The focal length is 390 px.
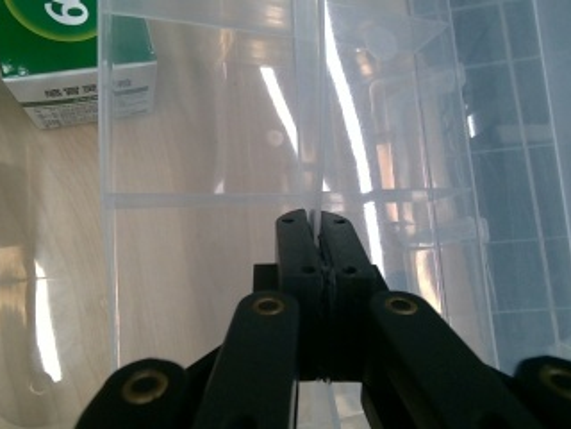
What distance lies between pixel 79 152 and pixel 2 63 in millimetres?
85

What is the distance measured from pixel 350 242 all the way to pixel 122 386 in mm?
60

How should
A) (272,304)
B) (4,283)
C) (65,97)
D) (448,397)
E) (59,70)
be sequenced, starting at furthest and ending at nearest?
(4,283), (65,97), (59,70), (272,304), (448,397)

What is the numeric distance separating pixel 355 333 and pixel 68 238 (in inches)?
9.38

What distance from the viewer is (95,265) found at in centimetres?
26.2

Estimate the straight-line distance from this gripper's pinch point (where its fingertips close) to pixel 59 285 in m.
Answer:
0.21

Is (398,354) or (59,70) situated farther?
(59,70)

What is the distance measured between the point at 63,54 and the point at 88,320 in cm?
16.6

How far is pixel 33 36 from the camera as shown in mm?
192

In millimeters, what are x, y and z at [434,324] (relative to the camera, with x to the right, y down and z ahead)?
(26, 19, 69)

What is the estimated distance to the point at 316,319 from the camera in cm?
8.3

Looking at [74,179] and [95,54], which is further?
[74,179]

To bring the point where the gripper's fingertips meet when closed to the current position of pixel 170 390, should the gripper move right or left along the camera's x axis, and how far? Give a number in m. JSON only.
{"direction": "left", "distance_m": 0.023}

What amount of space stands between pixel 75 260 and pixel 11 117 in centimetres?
10.4

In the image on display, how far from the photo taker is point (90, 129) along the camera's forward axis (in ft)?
0.89

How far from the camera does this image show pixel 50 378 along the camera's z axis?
245 millimetres

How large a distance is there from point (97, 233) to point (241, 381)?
0.796 ft

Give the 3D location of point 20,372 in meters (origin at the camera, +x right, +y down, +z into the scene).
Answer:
(-0.167, 0.100, 0.239)

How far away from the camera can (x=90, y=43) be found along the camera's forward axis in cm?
20.1

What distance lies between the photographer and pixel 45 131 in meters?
0.26

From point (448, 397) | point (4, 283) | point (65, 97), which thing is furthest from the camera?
point (4, 283)

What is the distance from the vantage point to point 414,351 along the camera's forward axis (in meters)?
0.06

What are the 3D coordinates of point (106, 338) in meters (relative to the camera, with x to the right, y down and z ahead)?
(-0.122, 0.084, 0.260)

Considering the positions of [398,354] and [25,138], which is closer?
[398,354]

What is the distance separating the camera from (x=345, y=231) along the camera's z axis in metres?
0.11

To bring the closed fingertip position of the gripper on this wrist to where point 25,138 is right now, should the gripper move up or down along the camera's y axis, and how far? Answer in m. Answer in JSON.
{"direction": "up", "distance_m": 0.057}

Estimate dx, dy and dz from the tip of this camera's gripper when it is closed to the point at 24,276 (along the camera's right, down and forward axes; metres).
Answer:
(-0.175, 0.033, 0.133)
